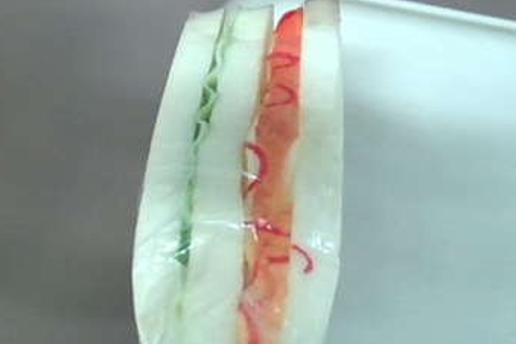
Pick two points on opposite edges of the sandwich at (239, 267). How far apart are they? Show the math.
Physical size ≈ 4.4 cm
Edges: (132, 264), (338, 270)
Size in pixels = √((338 - 132)² + (270 - 264)²) = 206 px
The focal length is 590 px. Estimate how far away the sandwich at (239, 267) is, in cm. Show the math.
Depth = focal length · physical size / size in pixels = 590 · 4.4 / 206 = 12.6 cm
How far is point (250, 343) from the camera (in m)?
0.118
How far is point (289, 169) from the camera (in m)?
0.135
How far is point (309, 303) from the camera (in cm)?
12.4
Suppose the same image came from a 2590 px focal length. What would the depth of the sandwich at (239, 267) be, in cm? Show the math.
Depth = focal length · physical size / size in pixels = 2590 · 4.4 / 206 = 55.3 cm
